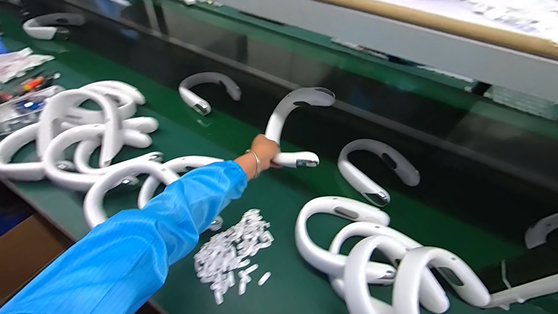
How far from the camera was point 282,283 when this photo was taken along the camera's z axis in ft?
1.808

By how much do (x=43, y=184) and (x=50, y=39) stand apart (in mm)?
865

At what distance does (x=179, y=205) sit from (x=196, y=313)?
1.083ft

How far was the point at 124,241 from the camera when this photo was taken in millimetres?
315

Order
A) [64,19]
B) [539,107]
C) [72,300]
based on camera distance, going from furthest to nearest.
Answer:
[64,19] > [539,107] > [72,300]

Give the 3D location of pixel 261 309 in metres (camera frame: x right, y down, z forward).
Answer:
(-0.039, 0.340, 0.526)

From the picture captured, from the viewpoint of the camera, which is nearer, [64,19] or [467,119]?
[64,19]

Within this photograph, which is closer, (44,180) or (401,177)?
(44,180)

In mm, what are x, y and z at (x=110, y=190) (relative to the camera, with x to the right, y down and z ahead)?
(-394, 79, 553)

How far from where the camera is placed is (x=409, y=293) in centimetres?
41.4

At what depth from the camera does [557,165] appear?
1.461m

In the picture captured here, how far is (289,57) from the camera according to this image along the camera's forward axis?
207.2cm

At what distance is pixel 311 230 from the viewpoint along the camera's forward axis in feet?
1.871

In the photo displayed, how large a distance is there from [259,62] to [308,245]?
1962 millimetres

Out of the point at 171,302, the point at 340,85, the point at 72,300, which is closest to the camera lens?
the point at 72,300

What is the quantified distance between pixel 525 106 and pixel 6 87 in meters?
1.989

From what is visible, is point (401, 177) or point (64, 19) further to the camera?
point (64, 19)

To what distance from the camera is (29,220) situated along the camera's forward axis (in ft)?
2.237

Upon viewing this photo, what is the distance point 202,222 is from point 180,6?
1782 mm

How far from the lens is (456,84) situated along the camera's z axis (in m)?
1.176

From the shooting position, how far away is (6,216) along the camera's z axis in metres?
1.022

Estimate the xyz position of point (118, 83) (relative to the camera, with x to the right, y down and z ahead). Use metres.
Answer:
(-0.547, -0.252, 0.804)

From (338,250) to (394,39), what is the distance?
1.226 m
